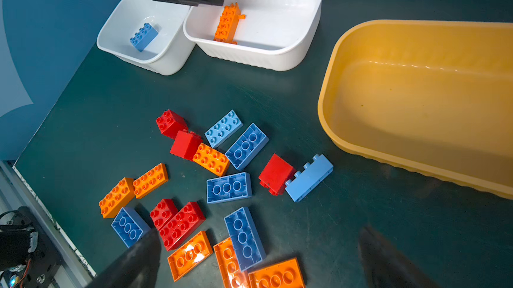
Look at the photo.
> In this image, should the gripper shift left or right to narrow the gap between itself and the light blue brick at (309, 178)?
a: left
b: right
b
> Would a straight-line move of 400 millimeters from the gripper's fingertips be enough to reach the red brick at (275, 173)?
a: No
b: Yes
b
